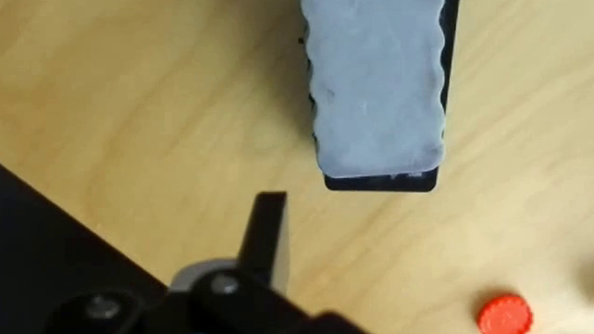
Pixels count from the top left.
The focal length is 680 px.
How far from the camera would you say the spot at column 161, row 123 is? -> About 13in.
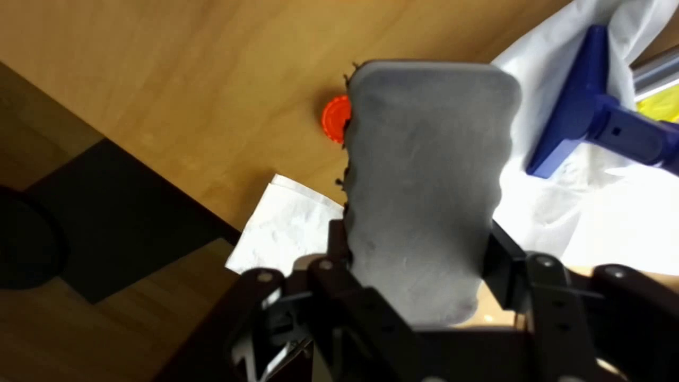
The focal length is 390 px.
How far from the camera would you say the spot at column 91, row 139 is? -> About 40in.
